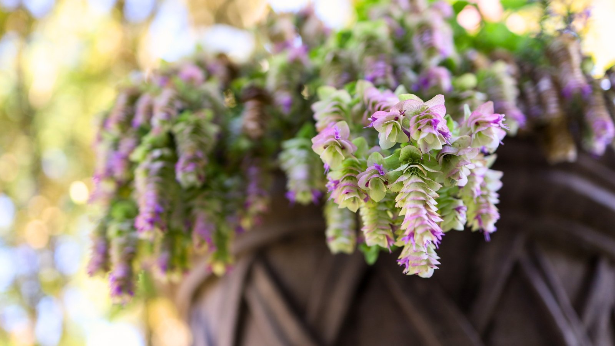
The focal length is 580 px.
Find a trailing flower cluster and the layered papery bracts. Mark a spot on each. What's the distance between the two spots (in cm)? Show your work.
Trailing flower cluster: pixel (406, 171), depth ≈ 26.2 cm
Layered papery bracts: pixel (153, 191), depth ≈ 37.4 cm
Gap in the image plane ≈ 14.4 cm
Depth gap = 37.4 - 26.2 = 11.2 cm
Distance = sqrt(gap in the image plane^2 + depth gap^2) = sqrt(14.4^2 + 11.2^2) = 18.2 cm
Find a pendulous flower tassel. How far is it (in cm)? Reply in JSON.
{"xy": [193, 146], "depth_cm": 37.8}
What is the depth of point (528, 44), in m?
0.46
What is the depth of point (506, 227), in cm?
41.4
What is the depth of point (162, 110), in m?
0.39
